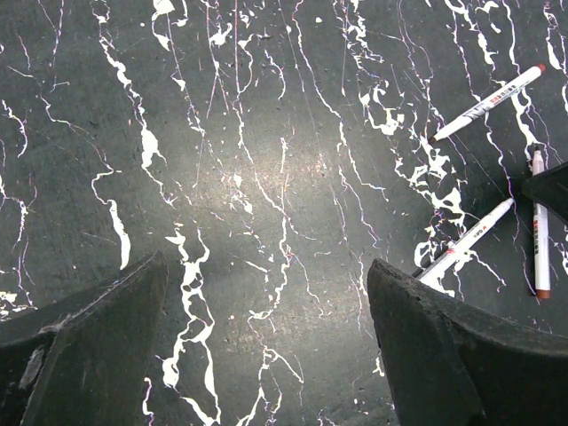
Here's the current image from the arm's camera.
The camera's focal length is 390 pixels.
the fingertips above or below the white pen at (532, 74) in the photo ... Below.
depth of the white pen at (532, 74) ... 0.332 metres.
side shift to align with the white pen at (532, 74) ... Right by 0.230 metres.
